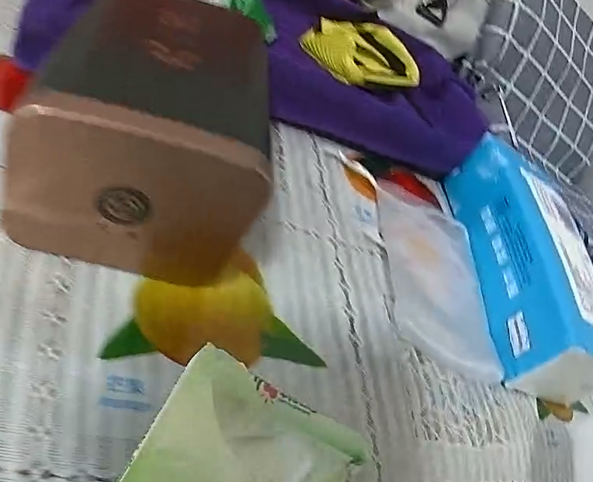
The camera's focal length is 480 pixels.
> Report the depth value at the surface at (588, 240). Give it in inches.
It's roughly 17.4in from the lens.
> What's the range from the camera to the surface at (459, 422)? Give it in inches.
Roughly 8.2in from the viewpoint.
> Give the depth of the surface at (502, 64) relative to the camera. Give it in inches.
Roughly 17.0in.
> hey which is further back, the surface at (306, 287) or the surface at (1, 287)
the surface at (306, 287)
